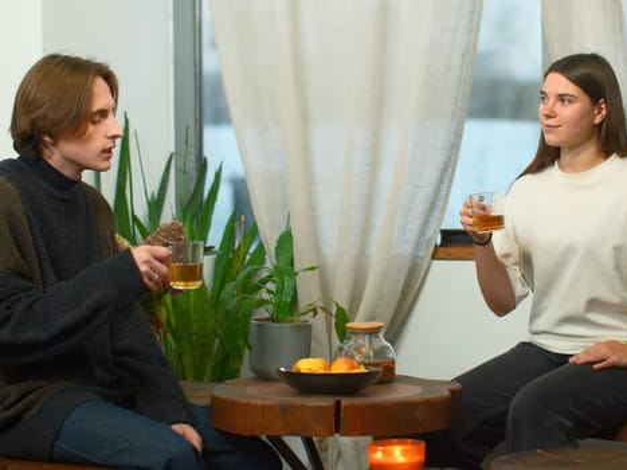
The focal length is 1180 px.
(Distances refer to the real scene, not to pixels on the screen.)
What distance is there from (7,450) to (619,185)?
1597 mm

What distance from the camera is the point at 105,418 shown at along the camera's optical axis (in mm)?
2351

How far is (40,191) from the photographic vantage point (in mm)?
2480

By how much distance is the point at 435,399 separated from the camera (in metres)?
2.57

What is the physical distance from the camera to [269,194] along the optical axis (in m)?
3.93

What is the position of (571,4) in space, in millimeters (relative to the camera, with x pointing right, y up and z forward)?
(729, 652, 3307)

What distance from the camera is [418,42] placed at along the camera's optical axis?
3.59 m

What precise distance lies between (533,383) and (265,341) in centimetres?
104

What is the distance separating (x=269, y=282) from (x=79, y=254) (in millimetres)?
1327

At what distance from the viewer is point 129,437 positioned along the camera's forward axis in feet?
7.65

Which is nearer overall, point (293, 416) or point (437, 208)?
point (293, 416)

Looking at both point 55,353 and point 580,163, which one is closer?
point 55,353

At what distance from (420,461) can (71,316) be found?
74 cm

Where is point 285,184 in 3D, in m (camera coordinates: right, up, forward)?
(-0.09, 0.17, 3.93)

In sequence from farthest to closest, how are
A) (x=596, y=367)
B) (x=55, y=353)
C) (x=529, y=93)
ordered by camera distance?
(x=529, y=93)
(x=596, y=367)
(x=55, y=353)

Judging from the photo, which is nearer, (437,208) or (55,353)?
(55,353)

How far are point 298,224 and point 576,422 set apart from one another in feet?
4.33

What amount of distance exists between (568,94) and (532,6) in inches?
27.9

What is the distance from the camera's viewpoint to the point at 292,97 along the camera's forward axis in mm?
3799

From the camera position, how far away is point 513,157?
3688 millimetres

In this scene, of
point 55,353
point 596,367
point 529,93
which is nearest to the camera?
point 55,353

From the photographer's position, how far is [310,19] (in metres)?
3.81

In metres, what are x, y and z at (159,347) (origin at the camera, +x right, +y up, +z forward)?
(-0.36, -0.26, 2.74)
